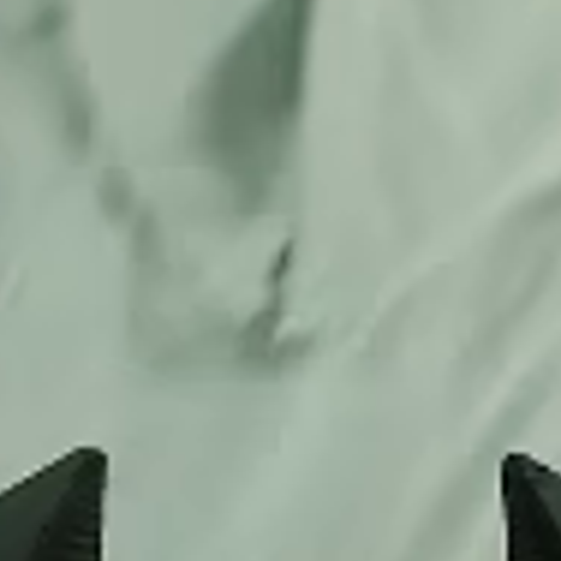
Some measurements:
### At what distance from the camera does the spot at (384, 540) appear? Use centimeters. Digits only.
39.9

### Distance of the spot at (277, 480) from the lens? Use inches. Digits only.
14.8

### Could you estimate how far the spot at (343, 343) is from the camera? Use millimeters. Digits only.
381

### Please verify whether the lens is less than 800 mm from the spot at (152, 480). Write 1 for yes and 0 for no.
1

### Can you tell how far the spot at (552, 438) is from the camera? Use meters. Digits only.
0.430

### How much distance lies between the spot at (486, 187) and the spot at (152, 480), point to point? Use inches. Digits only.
5.0

